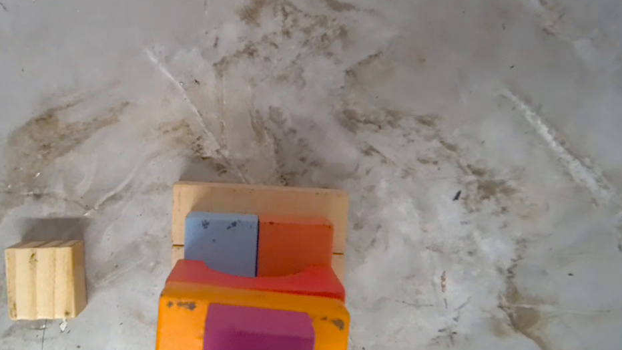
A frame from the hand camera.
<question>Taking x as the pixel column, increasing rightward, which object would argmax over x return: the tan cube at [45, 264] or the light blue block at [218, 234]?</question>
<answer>The light blue block.</answer>
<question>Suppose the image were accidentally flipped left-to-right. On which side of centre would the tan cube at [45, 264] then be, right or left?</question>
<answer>Right.</answer>
